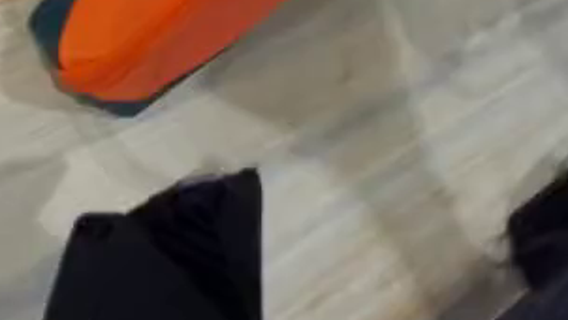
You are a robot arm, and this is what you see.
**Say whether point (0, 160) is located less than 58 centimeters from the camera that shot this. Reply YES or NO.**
YES.

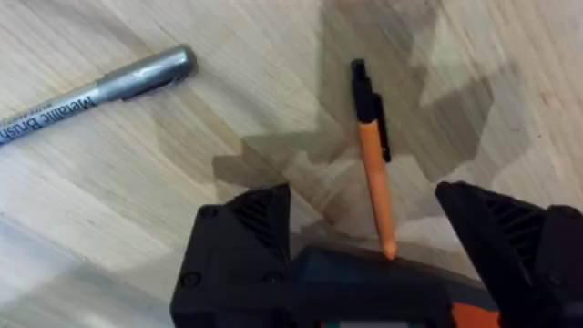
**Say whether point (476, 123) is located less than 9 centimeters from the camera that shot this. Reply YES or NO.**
NO.

